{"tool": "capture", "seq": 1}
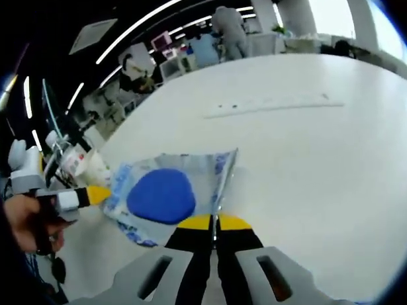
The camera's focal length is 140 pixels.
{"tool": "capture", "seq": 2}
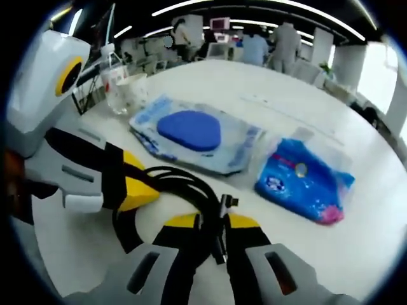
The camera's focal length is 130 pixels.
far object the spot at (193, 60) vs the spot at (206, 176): the spot at (193, 60)
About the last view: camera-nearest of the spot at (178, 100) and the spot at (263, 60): the spot at (178, 100)
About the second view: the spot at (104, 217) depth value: 11.0cm
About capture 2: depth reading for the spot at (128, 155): 12.0cm
